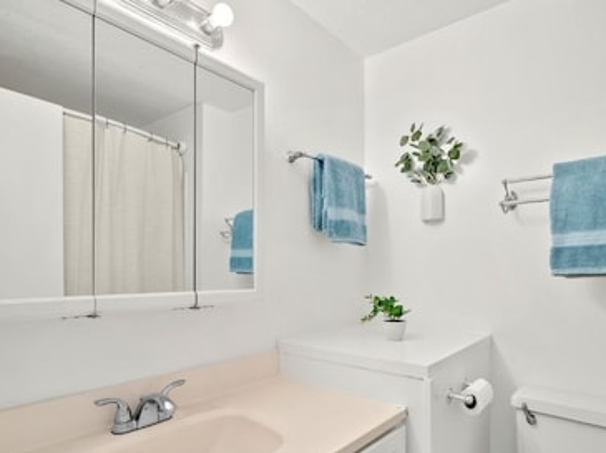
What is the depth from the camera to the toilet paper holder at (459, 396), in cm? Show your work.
Edges: (446, 396), (476, 396)
Physical size parallel to the image plane ≈ 9.5 cm
Size in the image = 476 − 446 = 30 px
Focal length ≈ 370 px
Depth = focal length × physical size / size in the image = 370 × 9.5 / 30 = 117.2 cm
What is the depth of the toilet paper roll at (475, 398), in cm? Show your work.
Edges: (477, 378), (477, 415)
Physical size parallel to the image plane ≈ 11.3 cm
Size in the image = 415 − 378 = 37 px
Depth = focal length × physical size / size in the image = 370 × 11.3 / 37 = 113.0 cm
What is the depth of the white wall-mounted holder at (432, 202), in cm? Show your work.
Edges: (432, 184), (432, 224)
Physical size parallel to the image plane ≈ 18.0 cm
Size in the image = 224 − 184 = 40 px
Depth = focal length × physical size / size in the image = 370 × 18.0 / 40 = 166.5 cm
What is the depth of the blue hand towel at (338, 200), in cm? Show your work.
Edges: (336, 156), (336, 242)
Physical size parallel to the image plane ≈ 36.5 cm
Size in the image = 242 − 156 = 86 px
Depth = focal length × physical size / size in the image = 370 × 36.5 / 86 = 157.0 cm
